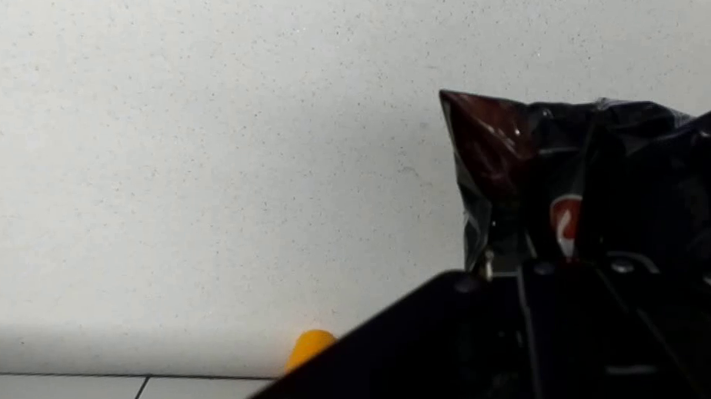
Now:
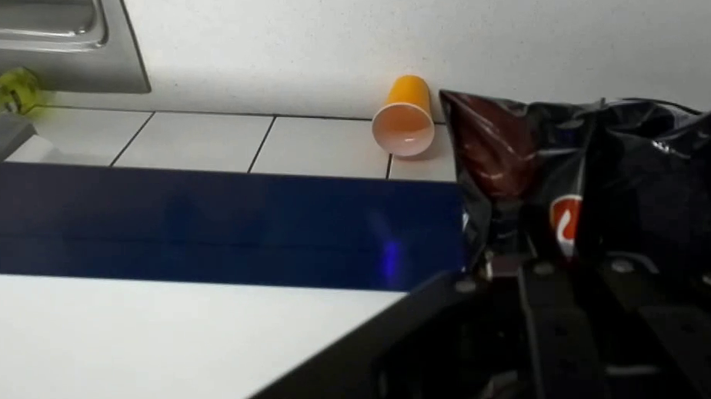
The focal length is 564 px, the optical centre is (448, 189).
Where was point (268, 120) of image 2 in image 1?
[139, 382]
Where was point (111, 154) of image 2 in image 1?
out of view
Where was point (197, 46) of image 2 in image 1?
[57, 300]
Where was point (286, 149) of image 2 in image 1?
out of view
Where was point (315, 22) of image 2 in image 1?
[208, 275]
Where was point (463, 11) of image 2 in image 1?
[378, 264]
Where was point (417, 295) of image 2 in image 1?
on the gripper
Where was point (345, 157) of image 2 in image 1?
out of view
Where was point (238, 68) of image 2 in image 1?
[107, 324]
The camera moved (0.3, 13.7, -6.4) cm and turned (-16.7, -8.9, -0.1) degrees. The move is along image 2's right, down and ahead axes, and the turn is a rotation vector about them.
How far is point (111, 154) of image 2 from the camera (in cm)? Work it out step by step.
Match in image 1: out of view, so can't triangulate
Depth ≈ 82.5 cm
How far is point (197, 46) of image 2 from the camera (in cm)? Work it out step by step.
Match in image 1: (57, 300)
Lens distortion: small
With the camera's turn undone = (57, 300) rotated by (16.7, 8.9, 0.1) degrees = (179, 131)
Shift in y = 131 - 46 = 85 px
Pixels from centre = 131 - 189 = -58 px
Depth = (focal length · move down - pixels from centre · move ahead) / shift = (564 · 13.7 - (-58) · (-6.4)) / 85 = (7726.8 - 371.2) / 85 = 7355.6 / 85 = 86.5 cm
